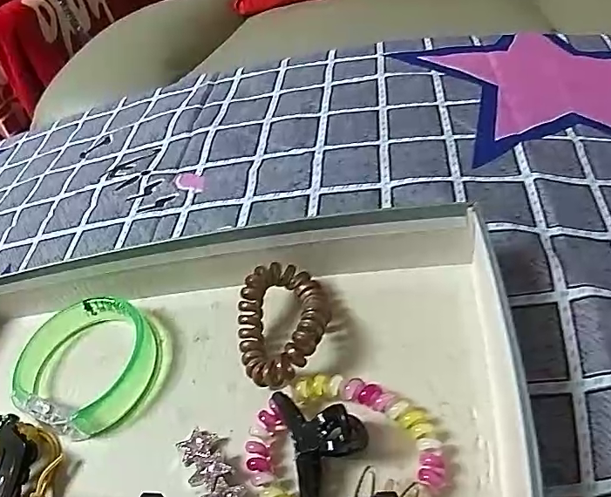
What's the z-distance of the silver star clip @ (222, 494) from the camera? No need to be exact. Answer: 18 centimeters
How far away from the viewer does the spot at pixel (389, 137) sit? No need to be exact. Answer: 33 centimeters
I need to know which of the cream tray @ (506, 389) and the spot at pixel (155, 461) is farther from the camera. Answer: the spot at pixel (155, 461)
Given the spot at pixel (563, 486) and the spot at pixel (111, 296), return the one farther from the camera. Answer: the spot at pixel (111, 296)
